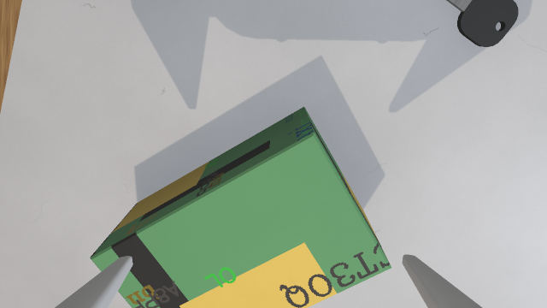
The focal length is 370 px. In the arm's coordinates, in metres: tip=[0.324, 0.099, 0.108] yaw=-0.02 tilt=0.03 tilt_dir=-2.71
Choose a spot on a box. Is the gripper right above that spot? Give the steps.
Box: at (249, 229)
Where the gripper would land: (269, 220)
Gap right in the image ≈ -0.007 m
Gap up in the image ≈ -0.004 m
Image right, in the arm's axes = (cos(yaw), sin(yaw)) = (cos(-0.02), sin(-0.02)) = (1.000, -0.020)
Image up, in the arm's axes = (-sin(yaw), cos(yaw)) = (0.020, 1.000)
Move = gap right * image right + gap up * image up = -0.007 * (1.000, -0.020) + (-0.004) * (0.020, 1.000) = (-0.007, -0.004) m
Target = tip + move = (0.324, 0.099) + (-0.007, -0.004) = (0.317, 0.095) m
Length of the move = sqrt((-0.007)^2 + (-0.004)^2) = 0.008 m
Lined up (within 0.02 m)? 0.008 < 0.02, so yes
